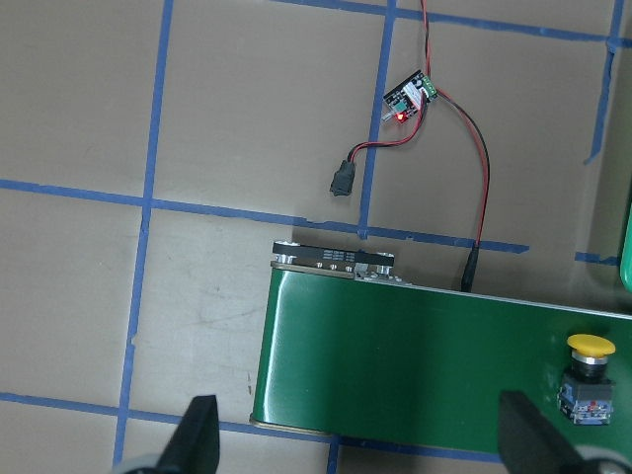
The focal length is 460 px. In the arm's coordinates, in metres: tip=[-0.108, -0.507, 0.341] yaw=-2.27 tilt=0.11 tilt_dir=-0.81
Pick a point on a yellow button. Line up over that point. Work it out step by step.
Yellow button: at (591, 346)
Spot straight below the gripper: (331, 299)
Error right in the picture ≈ 0.241 m
Error up in the picture ≈ -0.048 m
Picture right, in the arm's axes = (cos(yaw), sin(yaw)) = (cos(-2.27), sin(-2.27)) = (-0.644, -0.765)
Picture up, in the arm's axes = (-sin(yaw), cos(yaw)) = (0.765, -0.644)
Move = error right * picture right + error up * picture up = 0.241 * (-0.644, -0.765) + (-0.048) * (0.765, -0.644) = (-0.192, -0.153) m
Goal = tip + move = (-0.108, -0.507) + (-0.192, -0.153) = (-0.300, -0.660) m
Length of the move = sqrt((-0.192)^2 + (-0.153)^2) = 0.246 m
Already lined up (within 0.02 m)? 0.246 >= 0.02, so no
